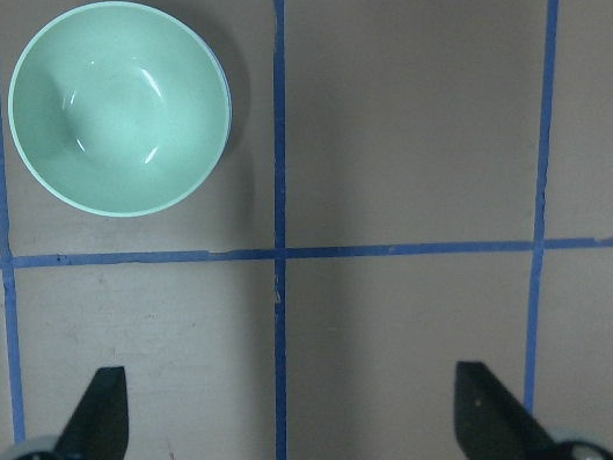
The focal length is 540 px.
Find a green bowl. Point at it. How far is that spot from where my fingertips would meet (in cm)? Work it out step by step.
Where the fingertips would meet: at (287, 376), depth ≈ 16.0 cm
Green bowl: at (119, 106), depth ≈ 44.9 cm
Ahead = object depth − fingertip depth = 44.9 − 16.0 = 28.9 cm
Right of the fingertips ≈ -11.7 cm
Down from the fingertips ≈ -12.3 cm
Distance = √(ahead² + right² + down²) = √(28.9² + (-11.7)² + (-12.3)²) = 33.5 cm
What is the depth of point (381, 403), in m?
0.51
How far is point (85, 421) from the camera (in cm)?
11.8
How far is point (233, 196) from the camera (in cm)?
47.8
